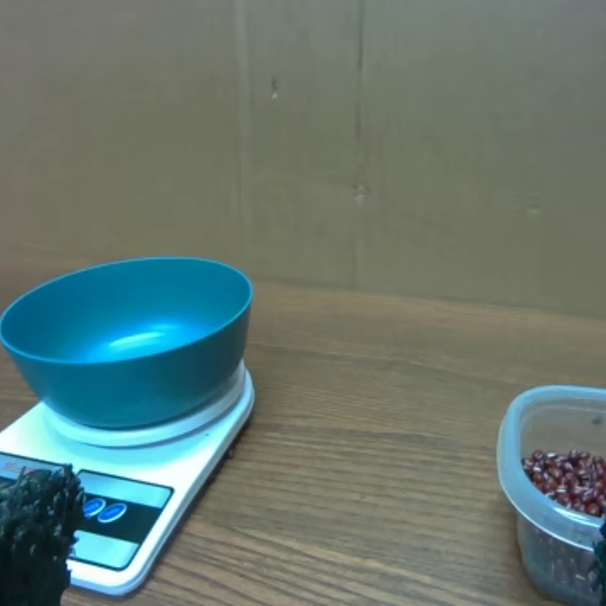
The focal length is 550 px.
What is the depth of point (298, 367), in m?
0.50
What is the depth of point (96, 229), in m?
0.74
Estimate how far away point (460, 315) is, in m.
0.60
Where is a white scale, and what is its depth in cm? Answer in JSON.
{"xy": [143, 468], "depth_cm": 34.2}
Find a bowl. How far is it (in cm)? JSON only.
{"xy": [125, 335], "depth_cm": 44.8}
